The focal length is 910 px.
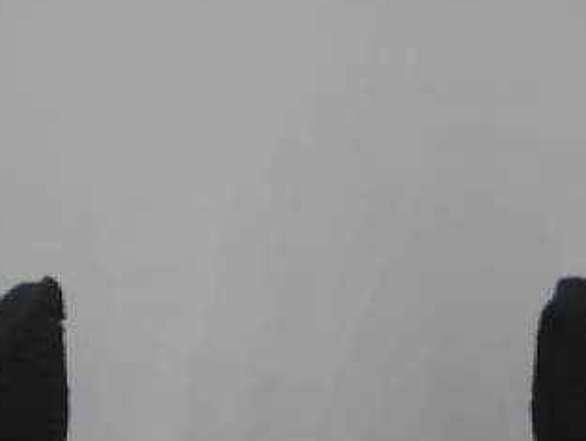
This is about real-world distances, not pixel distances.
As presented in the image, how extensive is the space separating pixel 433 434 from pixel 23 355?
24.9cm

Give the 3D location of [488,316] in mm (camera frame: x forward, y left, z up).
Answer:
(355, -74, -36)

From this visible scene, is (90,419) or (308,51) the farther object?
(308,51)

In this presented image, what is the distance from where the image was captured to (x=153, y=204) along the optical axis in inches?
15.41

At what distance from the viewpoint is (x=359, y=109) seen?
415 millimetres

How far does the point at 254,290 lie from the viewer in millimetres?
366

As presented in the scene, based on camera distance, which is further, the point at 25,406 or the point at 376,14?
the point at 376,14

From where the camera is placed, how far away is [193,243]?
0.379 metres

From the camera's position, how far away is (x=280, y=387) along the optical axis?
0.344 metres

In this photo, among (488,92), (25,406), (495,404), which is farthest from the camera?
(488,92)

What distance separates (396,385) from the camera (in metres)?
0.342

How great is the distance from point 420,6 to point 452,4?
0.052ft

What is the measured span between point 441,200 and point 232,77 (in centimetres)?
11.7

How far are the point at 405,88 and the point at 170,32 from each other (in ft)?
0.396

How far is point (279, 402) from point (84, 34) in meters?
0.214

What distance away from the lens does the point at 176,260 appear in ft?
1.231

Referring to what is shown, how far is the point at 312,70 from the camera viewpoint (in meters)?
0.430

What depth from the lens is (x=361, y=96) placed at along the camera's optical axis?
419 millimetres

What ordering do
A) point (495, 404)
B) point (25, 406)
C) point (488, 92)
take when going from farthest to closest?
point (488, 92) > point (495, 404) > point (25, 406)

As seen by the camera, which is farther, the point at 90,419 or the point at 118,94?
the point at 118,94

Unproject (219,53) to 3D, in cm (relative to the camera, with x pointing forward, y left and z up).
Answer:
(43.9, 3.6, 8.1)

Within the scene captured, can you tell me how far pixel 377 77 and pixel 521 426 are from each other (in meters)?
0.172

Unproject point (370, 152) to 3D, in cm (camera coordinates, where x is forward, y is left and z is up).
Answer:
(40.1, -3.4, 3.0)
